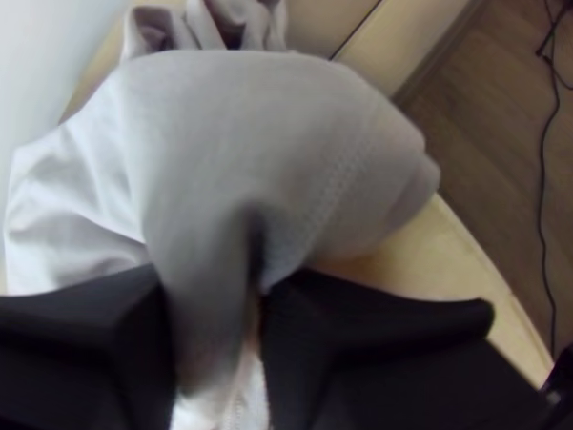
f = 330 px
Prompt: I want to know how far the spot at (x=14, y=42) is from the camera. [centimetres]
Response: ~17.5 cm

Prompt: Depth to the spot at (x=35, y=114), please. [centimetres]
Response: ~24.0 cm

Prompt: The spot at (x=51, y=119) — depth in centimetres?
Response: ~25.7 cm

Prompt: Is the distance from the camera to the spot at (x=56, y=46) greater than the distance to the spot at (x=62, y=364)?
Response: yep

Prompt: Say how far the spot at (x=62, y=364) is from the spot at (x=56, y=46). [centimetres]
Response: ~29.5 cm

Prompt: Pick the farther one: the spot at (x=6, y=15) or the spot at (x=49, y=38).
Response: the spot at (x=49, y=38)

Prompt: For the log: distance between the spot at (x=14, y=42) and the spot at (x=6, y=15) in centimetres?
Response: ~2.8 cm

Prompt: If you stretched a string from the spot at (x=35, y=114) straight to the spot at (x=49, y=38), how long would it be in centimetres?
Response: ~8.3 cm

